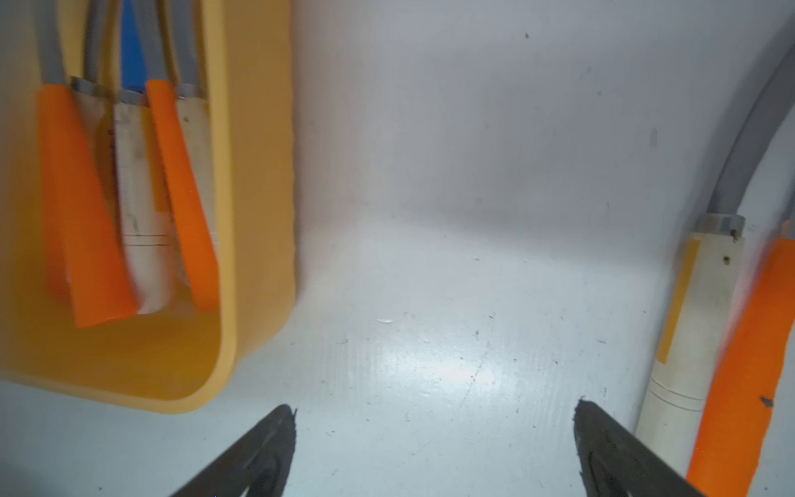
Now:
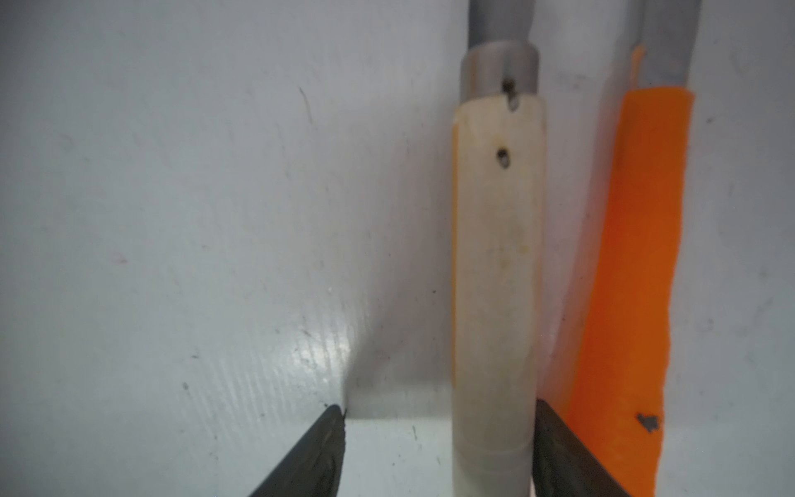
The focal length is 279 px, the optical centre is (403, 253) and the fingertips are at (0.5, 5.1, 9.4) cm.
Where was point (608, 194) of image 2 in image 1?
[759, 283]
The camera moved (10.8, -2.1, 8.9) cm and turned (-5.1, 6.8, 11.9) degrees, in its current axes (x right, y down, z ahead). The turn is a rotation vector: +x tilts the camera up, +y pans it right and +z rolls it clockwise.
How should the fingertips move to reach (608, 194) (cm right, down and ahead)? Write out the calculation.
Match in image 1: (759, 283)
Lens distortion: small
Without the rotation = (759, 283) rotated by (5.1, -6.8, -11.9) degrees = (681, 194)
Parallax in x = 681 − 608 = 73 px
Pixels from centre = 681 − 403 = 278 px
Depth = (focal length × move right − pixels from centre × move ahead) ÷ parallax = (279 × 10.8 − 278 × 8.9) ÷ 73 = (3013.2 − 2474.2) ÷ 73 = 539 ÷ 73 = 7.4 cm
Right of the camera = (x − centre x) × depth ÷ focal length = (608 − 403) × 7.4 ÷ 279 = 5.4 cm
Down from the camera = (y − centre y) × depth ÷ focal length = (194 − 253) × 7.4 ÷ 279 = -1.6 cm
From the fingertips = (right, down, depth) − fingertips = (5.4, -1.6, 7.4) − (0.5, 5.1, 9.4) = (4.9, -6.7, -2.0) cm
Between the fingers? no
